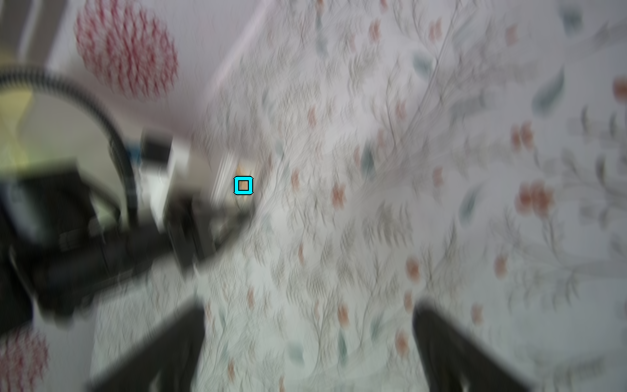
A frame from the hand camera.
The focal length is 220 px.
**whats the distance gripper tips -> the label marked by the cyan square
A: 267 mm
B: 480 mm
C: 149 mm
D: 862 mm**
A

